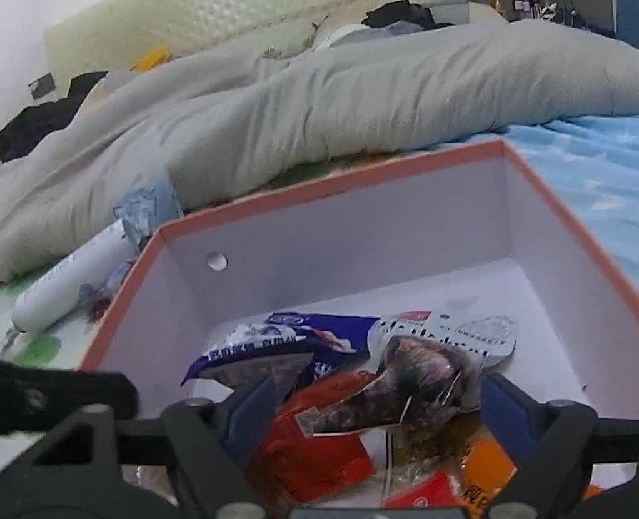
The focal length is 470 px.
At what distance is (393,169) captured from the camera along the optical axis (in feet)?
1.201

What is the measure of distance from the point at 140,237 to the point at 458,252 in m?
0.375

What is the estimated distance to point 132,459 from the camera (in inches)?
3.30

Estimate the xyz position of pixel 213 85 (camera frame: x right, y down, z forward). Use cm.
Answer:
(-21.6, -34.2, 86.4)

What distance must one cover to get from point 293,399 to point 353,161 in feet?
1.507

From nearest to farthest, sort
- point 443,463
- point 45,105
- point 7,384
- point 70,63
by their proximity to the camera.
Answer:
point 7,384, point 443,463, point 45,105, point 70,63

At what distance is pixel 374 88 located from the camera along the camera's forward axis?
649mm

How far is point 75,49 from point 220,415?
2.159 m

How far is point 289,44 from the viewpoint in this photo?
172.5 cm

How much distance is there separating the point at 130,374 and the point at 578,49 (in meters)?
0.718

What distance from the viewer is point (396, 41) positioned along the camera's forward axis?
0.819 meters

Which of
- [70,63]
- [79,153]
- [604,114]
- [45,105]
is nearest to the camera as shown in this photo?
[604,114]

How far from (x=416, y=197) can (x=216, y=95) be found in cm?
55.2

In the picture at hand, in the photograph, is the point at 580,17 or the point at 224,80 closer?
the point at 224,80

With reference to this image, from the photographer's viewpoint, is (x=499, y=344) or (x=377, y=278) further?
(x=377, y=278)

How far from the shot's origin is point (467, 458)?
0.723 ft

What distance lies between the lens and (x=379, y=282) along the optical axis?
0.422m

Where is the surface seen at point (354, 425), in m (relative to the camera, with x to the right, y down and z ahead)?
(0.017, 0.089, 0.240)

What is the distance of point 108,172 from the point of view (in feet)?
2.282

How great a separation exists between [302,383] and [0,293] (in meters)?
0.703

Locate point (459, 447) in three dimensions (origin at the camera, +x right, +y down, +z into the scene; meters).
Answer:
(0.079, 0.108, 0.243)

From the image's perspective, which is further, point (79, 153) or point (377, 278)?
point (79, 153)

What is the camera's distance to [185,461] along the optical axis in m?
0.072
